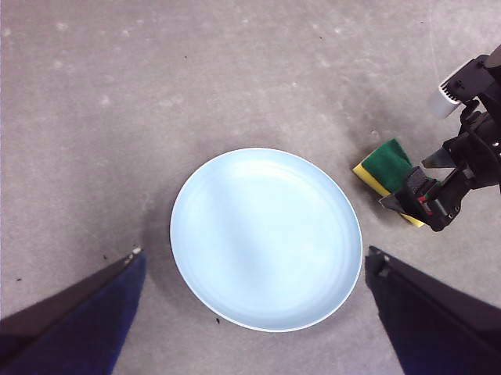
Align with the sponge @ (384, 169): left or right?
Right.
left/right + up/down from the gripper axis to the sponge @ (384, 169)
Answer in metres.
Right 0.156 metres / down 0.060 metres.
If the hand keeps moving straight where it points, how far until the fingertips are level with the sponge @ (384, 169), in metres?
~0.314 metres.
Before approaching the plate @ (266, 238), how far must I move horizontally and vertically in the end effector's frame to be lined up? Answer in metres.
Right 0.010 metres / down 0.116 metres.
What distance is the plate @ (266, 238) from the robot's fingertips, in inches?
~10.4 inches.
